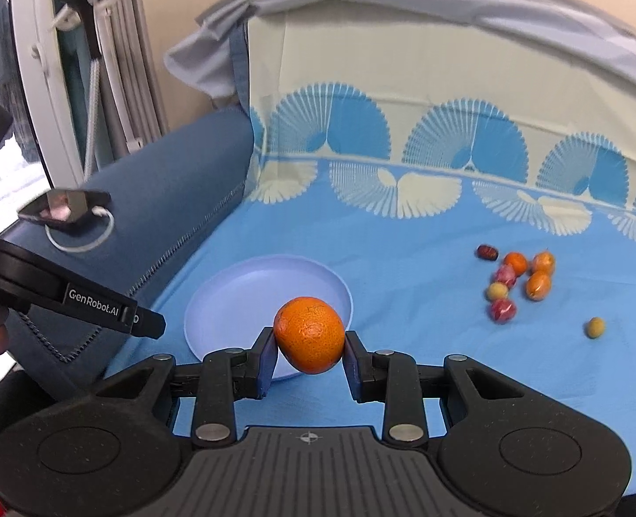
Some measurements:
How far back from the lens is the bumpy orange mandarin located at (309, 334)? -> It's roughly 12.4 cm from the lens.
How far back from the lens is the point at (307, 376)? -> It's roughly 32.3 cm from the lens.
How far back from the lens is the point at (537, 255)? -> It's roughly 40.0 cm from the lens.
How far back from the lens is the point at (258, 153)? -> It's roughly 68.2 cm from the lens.
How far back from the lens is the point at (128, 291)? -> It's roughly 37.4 cm from the lens.
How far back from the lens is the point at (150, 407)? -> It's roughly 6.1 cm from the lens.
